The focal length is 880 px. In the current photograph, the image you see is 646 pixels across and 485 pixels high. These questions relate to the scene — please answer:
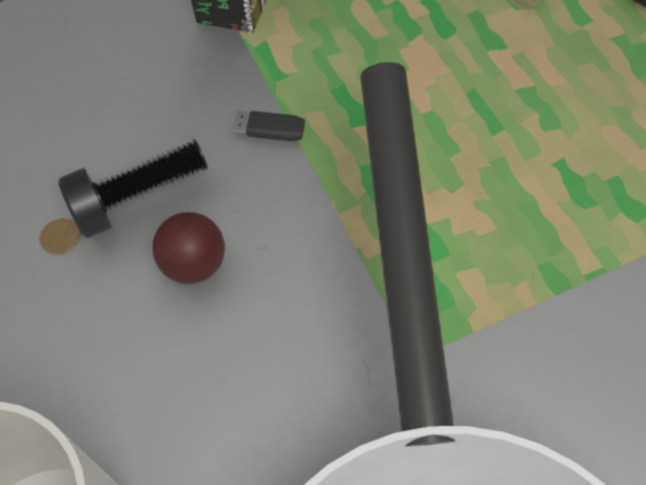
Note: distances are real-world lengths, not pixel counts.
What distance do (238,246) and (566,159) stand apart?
0.201m

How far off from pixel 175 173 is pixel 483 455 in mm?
242

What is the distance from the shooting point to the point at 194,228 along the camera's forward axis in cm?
46.7

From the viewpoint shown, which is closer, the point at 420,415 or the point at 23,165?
the point at 420,415

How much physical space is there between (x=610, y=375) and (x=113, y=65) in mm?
361

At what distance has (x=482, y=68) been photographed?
558 millimetres

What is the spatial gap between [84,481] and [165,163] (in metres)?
0.214

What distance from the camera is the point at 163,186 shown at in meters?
0.508

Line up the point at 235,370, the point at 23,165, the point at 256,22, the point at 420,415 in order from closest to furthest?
the point at 420,415
the point at 235,370
the point at 23,165
the point at 256,22

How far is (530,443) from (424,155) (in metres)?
0.224

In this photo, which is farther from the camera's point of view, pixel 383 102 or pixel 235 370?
pixel 235 370

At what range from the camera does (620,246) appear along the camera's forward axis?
49.3 cm

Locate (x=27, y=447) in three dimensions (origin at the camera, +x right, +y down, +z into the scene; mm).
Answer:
(-137, 95, 406)

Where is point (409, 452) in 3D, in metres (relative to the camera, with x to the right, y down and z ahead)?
(0.036, 0.088, 0.368)

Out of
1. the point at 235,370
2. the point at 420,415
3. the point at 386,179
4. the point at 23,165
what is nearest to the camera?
the point at 420,415

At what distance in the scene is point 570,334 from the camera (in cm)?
47.0

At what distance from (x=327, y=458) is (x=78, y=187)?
200mm

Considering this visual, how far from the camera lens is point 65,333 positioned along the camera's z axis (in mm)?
483

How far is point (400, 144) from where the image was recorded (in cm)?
39.1

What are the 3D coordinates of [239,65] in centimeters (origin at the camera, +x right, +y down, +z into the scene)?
(-5.4, -11.5, 56.8)

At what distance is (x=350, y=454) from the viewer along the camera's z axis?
1.145 feet

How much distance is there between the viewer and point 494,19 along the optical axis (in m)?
0.576
